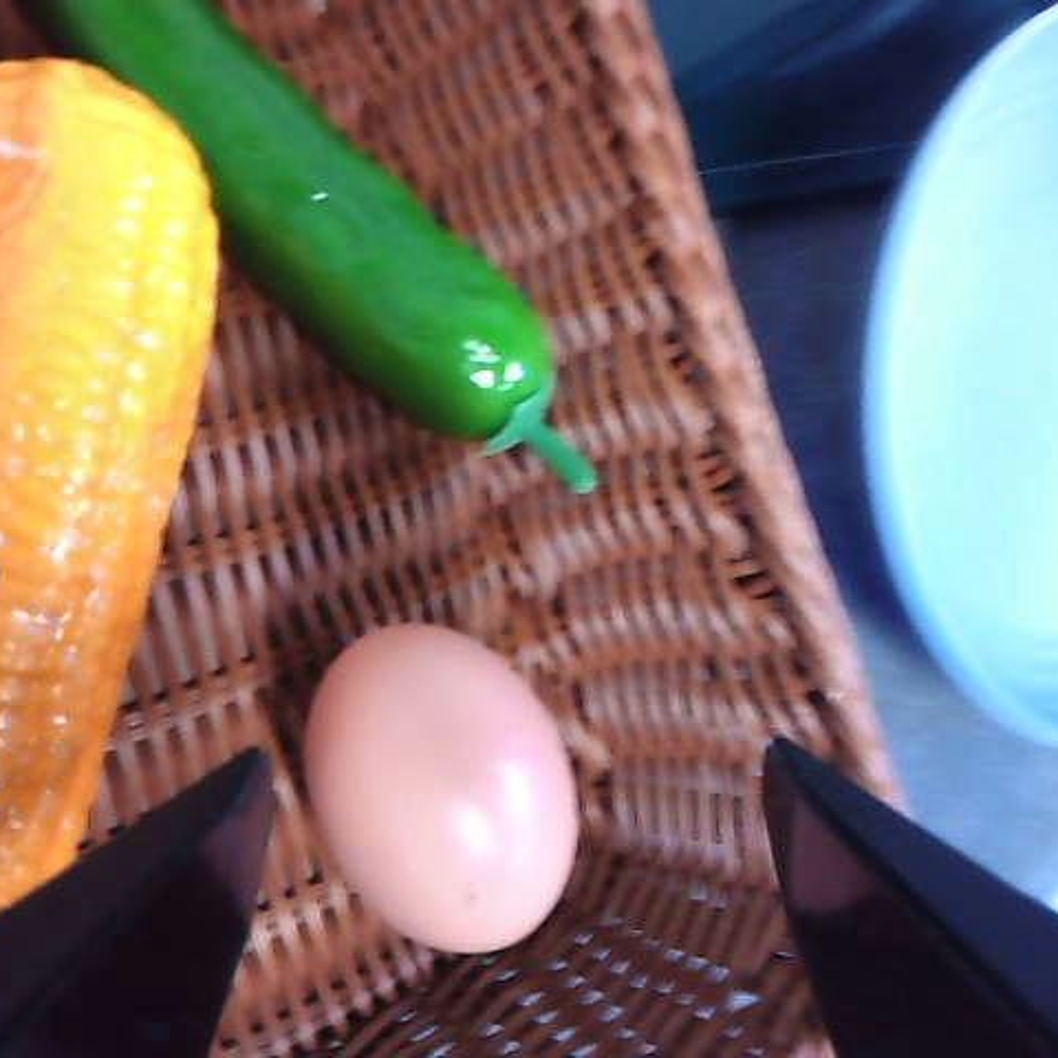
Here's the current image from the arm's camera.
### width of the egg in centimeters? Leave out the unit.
4.4

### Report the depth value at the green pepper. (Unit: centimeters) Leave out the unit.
17.7

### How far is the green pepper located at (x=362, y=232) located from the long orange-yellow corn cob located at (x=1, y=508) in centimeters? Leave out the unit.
7.9

